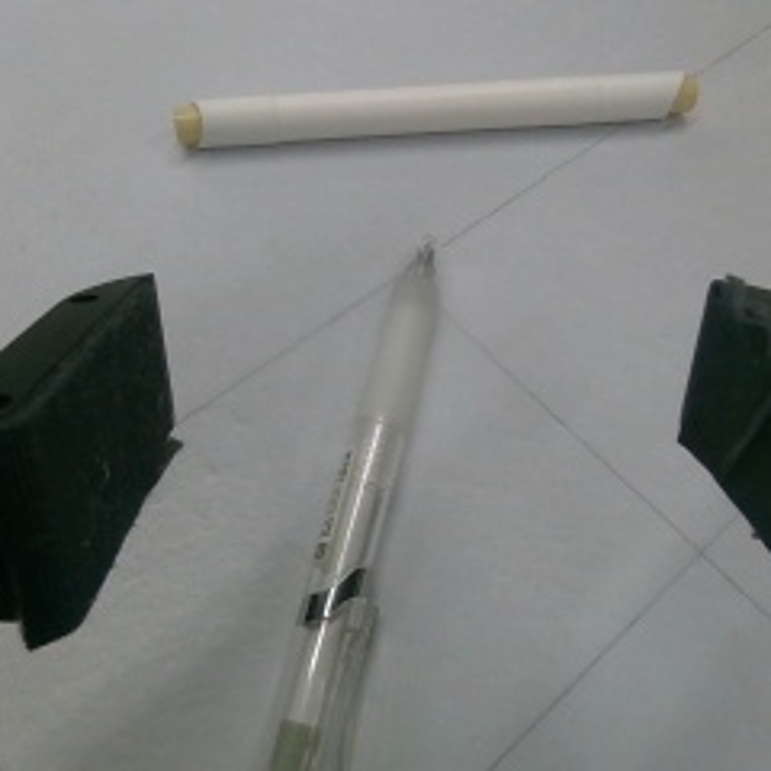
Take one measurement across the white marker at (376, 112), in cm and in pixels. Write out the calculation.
Real span ≈ 14.5 cm
Opposite edges: (175, 125), (694, 93)
Apparent span = sqrt((694 - 175)^2 + (125 - 93)^2) = 520 px
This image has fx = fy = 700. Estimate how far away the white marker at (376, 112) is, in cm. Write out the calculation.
Depth = focal length * real span / apparent span = 700 * 14.5 / 520 = 19.5 cm
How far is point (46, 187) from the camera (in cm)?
19.1
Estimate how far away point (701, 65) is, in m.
0.21
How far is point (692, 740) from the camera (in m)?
0.12
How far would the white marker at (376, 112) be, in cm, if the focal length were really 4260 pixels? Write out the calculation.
Depth = focal length * real span / apparent span = 4260 * 14.5 / 520 = 118.8 cm
